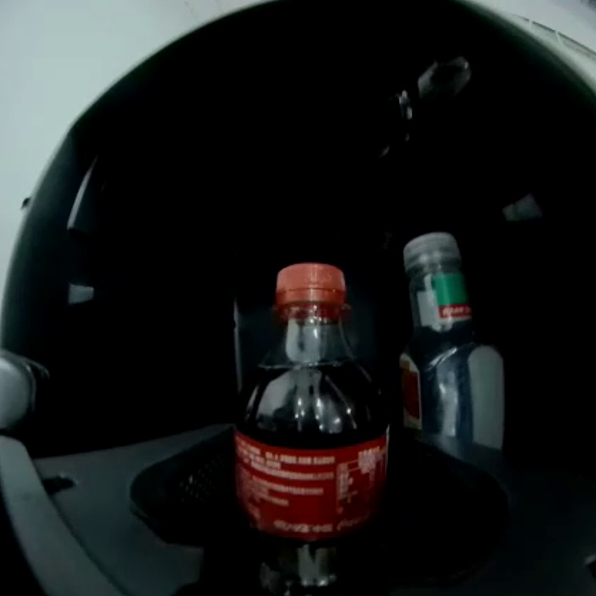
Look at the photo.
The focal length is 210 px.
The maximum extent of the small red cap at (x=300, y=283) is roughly 24 mm.
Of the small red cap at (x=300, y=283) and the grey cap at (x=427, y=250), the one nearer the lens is the small red cap.
